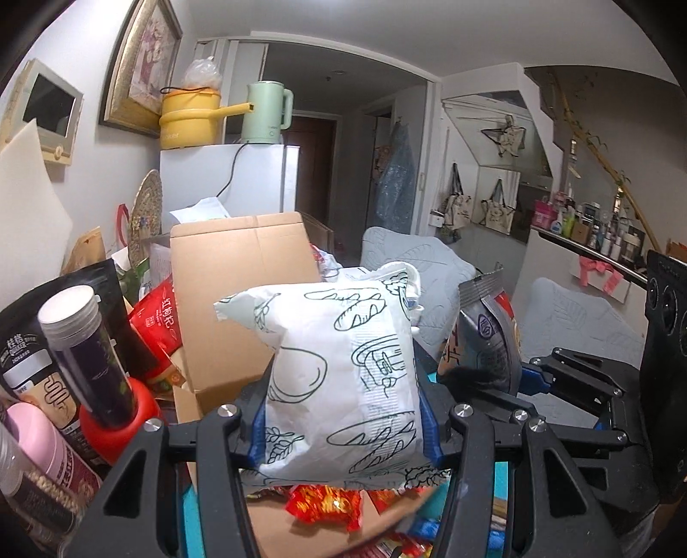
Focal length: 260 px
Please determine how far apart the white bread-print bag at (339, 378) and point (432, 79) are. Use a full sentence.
The white bread-print bag at (339, 378) and point (432, 79) sit about 213.8 cm from each other.

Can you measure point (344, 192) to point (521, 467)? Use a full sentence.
The estimated distance from point (521, 467) to point (344, 192) is 363.4 cm.

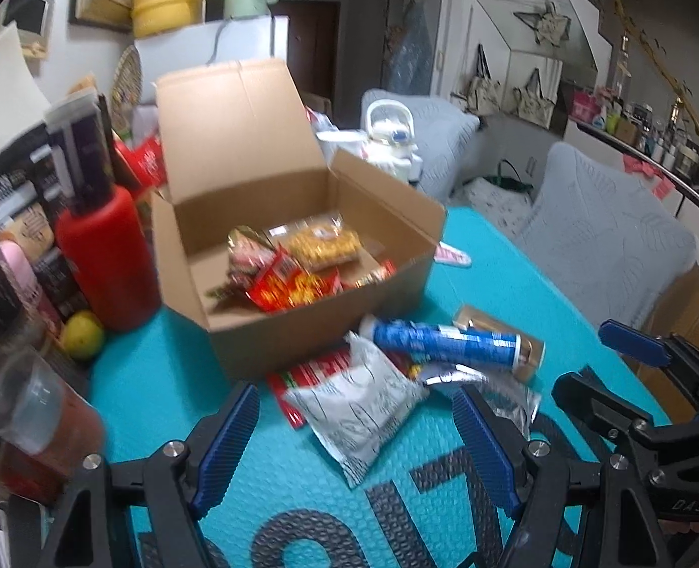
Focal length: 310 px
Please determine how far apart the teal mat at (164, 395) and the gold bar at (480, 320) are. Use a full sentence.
The teal mat at (164, 395) and the gold bar at (480, 320) sit about 31.7 cm from each other.

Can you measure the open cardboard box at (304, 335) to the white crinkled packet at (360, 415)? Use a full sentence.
The estimated distance from the white crinkled packet at (360, 415) to the open cardboard box at (304, 335) is 8.5 cm.

